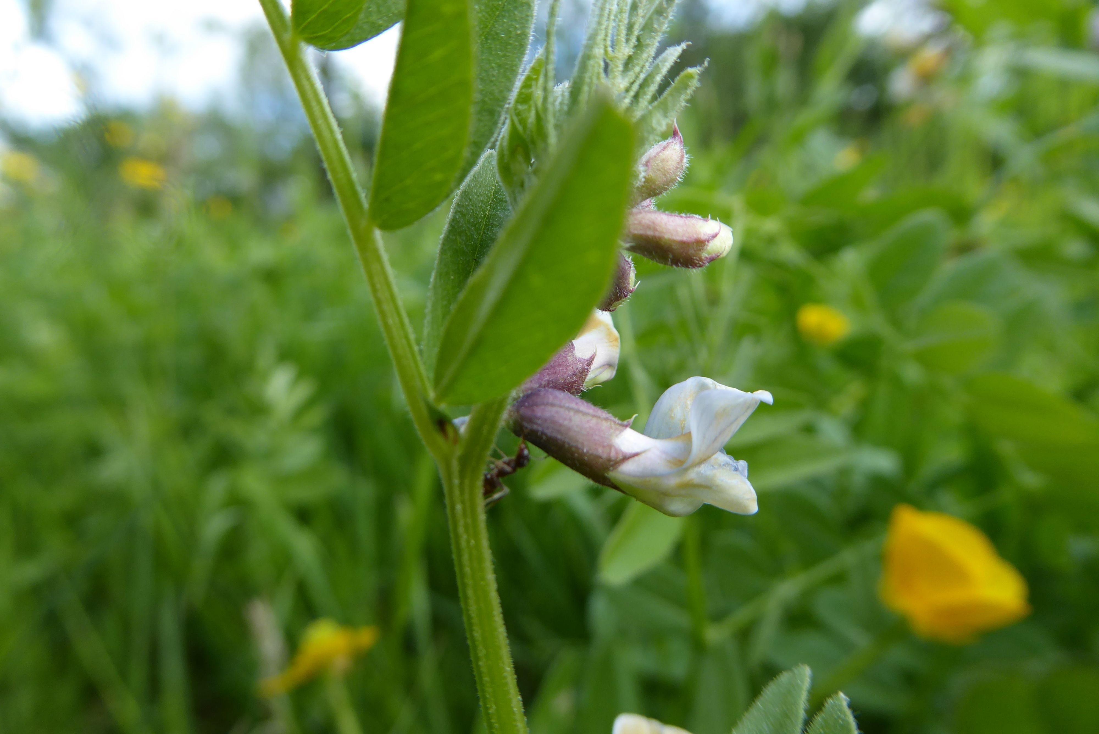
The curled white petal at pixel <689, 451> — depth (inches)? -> 2.3 in
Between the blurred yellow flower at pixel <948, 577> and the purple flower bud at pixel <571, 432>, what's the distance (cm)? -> 8.0 cm
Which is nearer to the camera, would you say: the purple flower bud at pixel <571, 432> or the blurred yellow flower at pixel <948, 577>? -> the purple flower bud
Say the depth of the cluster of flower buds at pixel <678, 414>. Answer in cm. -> 6.0 cm
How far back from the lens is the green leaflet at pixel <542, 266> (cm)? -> 4.7 cm
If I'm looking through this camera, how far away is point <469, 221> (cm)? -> 6.1 cm
